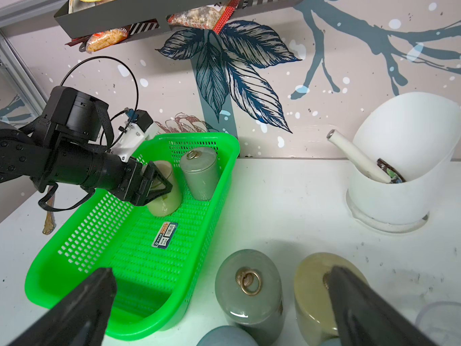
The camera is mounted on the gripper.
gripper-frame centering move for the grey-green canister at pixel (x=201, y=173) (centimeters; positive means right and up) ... [-3.9, -15.6]
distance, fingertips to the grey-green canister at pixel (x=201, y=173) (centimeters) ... 36.3
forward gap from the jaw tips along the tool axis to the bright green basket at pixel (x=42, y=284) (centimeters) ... 14.6
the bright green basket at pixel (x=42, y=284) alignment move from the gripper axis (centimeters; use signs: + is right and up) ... [-25.8, -22.1]
